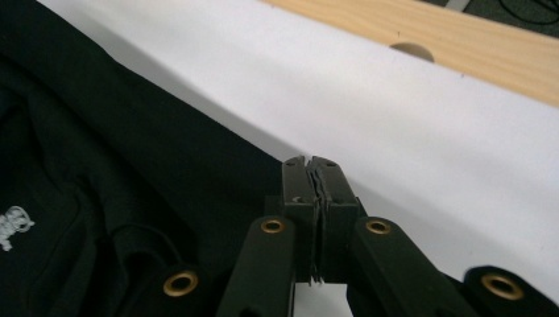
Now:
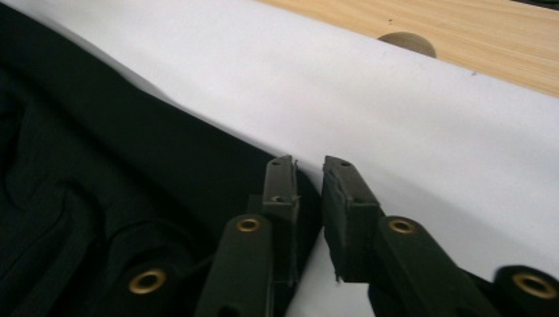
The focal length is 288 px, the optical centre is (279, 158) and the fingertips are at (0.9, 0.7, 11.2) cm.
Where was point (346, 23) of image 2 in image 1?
[362, 33]
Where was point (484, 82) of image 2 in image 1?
[470, 82]
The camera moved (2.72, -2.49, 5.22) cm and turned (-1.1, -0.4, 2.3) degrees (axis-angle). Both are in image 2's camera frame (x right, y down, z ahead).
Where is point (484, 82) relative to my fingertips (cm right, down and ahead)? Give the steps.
Match in image 1: (470, 82)
Lens distortion: small
With the camera's turn undone = (470, 82) rotated by (1.1, 0.4, -2.3) degrees = (471, 68)
Disparity in y = 68 - 82 = -14 px
Pixels from centre = 68 - 158 = -90 px
Depth = (focal length * move down - pixels from centre * move ahead) / disparity = (288 * (-2.49) - (-90) * 5.22) / (-14) = (-717.12 - (-469.8)) / (-14) = -247.32 / (-14) = 17.7 cm
Right of the camera ≈ 12.8 cm
Down from the camera ≈ -4.7 cm
Offset = (right, down, depth) - fingertips = (12.8, -4.7, 17.7) - (0.9, 0.7, 11.2) = (11.9, -5.4, 6.5) cm
Between the fingers? no
